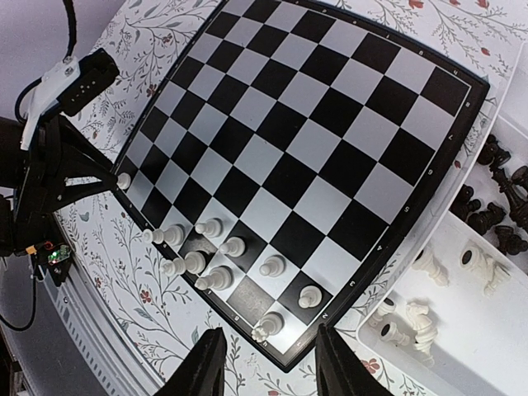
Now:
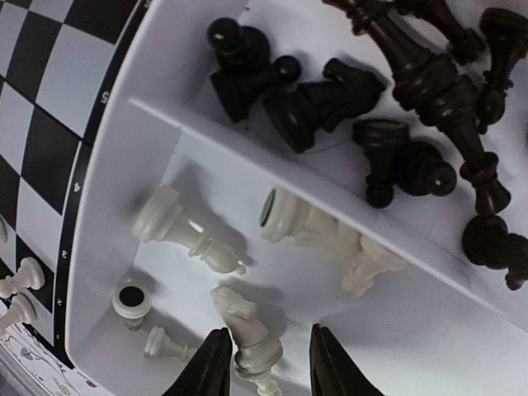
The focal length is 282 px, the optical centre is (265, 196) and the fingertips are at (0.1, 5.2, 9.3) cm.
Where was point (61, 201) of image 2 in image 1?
[364, 254]
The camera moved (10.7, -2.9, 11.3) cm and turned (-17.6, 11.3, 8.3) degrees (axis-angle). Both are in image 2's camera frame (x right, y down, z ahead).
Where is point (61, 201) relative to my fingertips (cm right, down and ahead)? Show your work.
Match in image 1: (364, 254)
Lens distortion: too large to triangulate
Depth ≈ 8.6 cm
Right of the camera ≈ -7.5 cm
Down from the camera ≈ 0.2 cm
Offset = (right, down, depth) - fingertips = (-7.5, 0.2, 8.6) - (0.1, 5.2, 9.3) = (-7.6, -5.0, -0.7) cm
Between the fingers? no
